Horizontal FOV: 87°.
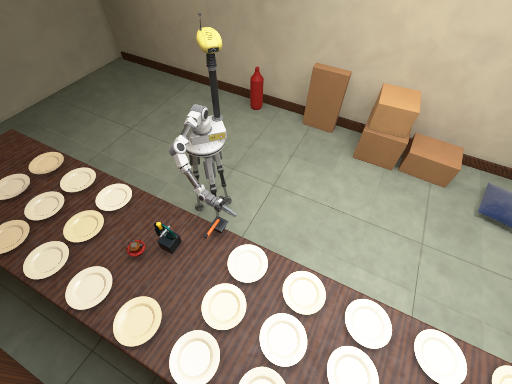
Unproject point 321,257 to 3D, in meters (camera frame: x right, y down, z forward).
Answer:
(0.636, 0.636, 2.627)

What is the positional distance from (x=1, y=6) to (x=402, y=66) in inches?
193.07

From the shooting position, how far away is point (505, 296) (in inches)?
95.65

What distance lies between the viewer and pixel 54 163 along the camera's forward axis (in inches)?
88.82

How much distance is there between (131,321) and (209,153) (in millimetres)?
1194

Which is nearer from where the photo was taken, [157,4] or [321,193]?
[321,193]

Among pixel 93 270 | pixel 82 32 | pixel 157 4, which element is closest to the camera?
pixel 93 270

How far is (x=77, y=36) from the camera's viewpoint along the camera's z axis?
14.023 ft

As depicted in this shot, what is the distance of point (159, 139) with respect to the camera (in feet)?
11.960

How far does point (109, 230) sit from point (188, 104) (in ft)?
9.179

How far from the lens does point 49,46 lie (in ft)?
13.061

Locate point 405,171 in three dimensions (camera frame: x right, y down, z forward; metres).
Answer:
(1.838, -0.252, 3.324)

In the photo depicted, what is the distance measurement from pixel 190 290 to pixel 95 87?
13.864 feet

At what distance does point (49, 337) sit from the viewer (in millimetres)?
2149

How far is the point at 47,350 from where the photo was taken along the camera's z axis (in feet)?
6.869

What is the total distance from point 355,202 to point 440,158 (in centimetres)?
109.1

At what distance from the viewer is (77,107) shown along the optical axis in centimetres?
405.3

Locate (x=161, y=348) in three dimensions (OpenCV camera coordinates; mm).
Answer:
(-503, 834, 1440)

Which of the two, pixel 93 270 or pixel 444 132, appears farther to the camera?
pixel 444 132

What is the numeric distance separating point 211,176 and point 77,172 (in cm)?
107.4

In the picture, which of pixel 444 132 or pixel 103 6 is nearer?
pixel 444 132

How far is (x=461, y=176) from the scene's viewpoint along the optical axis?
333.9cm

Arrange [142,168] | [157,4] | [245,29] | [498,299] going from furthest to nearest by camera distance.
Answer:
[157,4]
[245,29]
[142,168]
[498,299]
